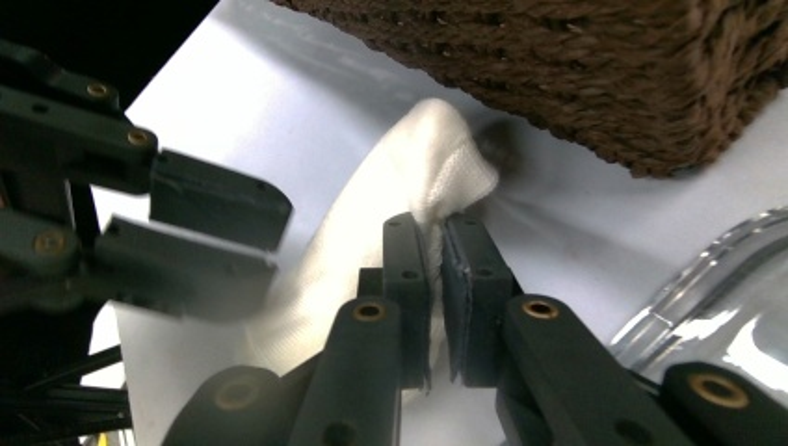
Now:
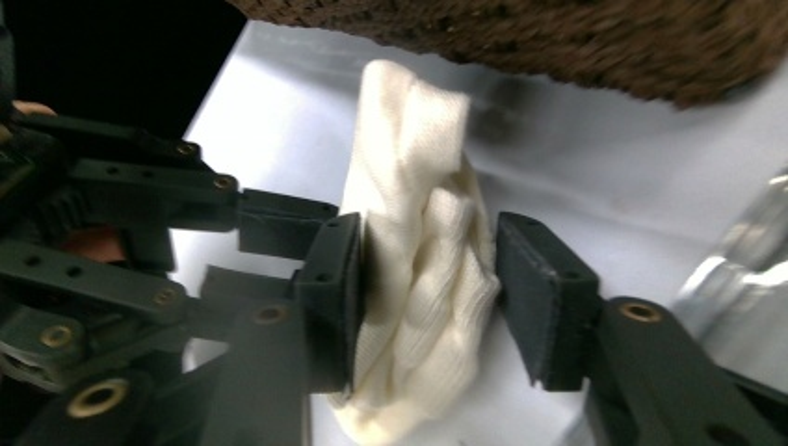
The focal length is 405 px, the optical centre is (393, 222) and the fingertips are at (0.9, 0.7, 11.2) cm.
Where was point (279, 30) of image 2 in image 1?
[264, 5]
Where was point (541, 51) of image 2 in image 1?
[528, 97]
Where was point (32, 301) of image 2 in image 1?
out of view
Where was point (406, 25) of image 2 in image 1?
[403, 39]
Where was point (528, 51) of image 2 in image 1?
[516, 94]
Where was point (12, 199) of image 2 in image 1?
out of view
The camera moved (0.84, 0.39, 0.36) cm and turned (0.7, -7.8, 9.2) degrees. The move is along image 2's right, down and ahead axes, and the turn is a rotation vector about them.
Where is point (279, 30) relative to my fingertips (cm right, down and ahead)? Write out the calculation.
In image 1: (264, 5)
Lens distortion: small
Corrected for the turn = (264, 5) rotated by (-0.7, 7.8, -9.2) degrees = (292, 37)
Shift in x = 292 - 279 = 13 px
Pixels from centre = 292 - 393 = -101 px
Depth = (focal length * move right - pixels from centre * move ahead) / shift = (405 * 0.84 - (-101) * 0.36) / 13 = (340.2 - (-36.36)) / 13 = 376.56 / 13 = 29.0 cm
Right of the camera = (x - centre x) * depth / focal length = (279 - 393) * 29.0 / 405 = -8.2 cm
Down from the camera = (y - centre y) * depth / focal length = (30 - 222) * 29.0 / 405 = -13.7 cm
From the fingertips = (right, down, depth) - fingertips = (-8.2, -13.7, 29.0) - (0.9, 0.7, 11.2) = (-9.1, -14.4, 17.8) cm
Between the fingers? no
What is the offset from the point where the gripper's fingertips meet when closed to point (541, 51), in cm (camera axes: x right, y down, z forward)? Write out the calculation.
In image 1: (528, 97)
Lens distortion: small
Corrected for the turn = (528, 97) rotated by (-0.7, 7.8, -9.2) degrees = (569, 70)
Shift in x = 569 - 541 = 28 px
Pixels from centre = 569 - 393 = 176 px
Depth = (focal length * move right - pixels from centre * move ahead) / shift = (405 * 0.84 - 176 * 0.36) / 28 = (340.2 - 63.36) / 28 = 276.84 / 28 = 9.9 cm
Right of the camera = (x - centre x) * depth / focal length = (541 - 393) * 9.9 / 405 = 3.6 cm
Down from the camera = (y - centre y) * depth / focal length = (51 - 222) * 9.9 / 405 = -4.2 cm
From the fingertips = (right, down, depth) - fingertips = (3.6, -4.2, 9.9) - (0.9, 0.7, 11.2) = (2.7, -4.9, -1.3) cm
Between the fingers? no
